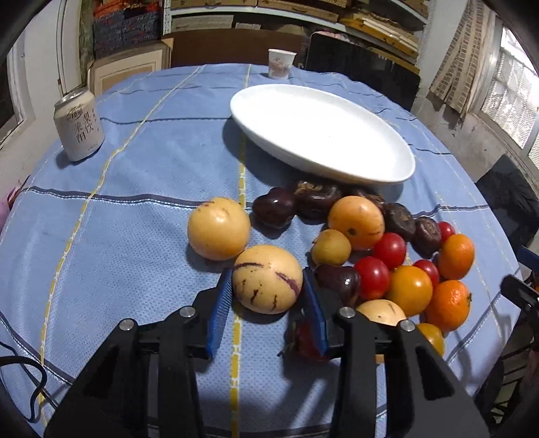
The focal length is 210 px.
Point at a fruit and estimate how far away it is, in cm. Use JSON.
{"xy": [219, 225], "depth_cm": 11.7}
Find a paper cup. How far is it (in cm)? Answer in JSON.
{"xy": [281, 60], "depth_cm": 40.8}
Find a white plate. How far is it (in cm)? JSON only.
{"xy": [313, 129], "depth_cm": 26.4}
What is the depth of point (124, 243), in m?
0.13
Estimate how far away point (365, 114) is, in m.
0.30
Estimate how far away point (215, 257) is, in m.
0.12
